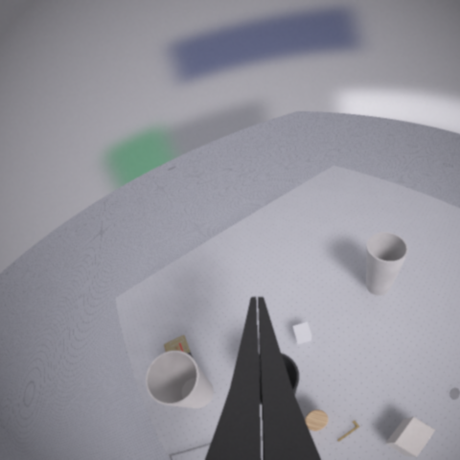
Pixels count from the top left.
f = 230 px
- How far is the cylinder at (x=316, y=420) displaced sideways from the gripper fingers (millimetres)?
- It's 90 millimetres to the right.
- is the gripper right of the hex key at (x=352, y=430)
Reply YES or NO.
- NO
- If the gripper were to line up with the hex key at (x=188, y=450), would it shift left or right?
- Pretty sure it's left.
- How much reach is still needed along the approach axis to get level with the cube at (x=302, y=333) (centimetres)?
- Around 19.5 centimetres to go.
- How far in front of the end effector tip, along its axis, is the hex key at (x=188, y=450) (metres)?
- That'd be 0.027 metres.
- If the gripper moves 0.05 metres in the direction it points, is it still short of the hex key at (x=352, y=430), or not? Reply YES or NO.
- NO
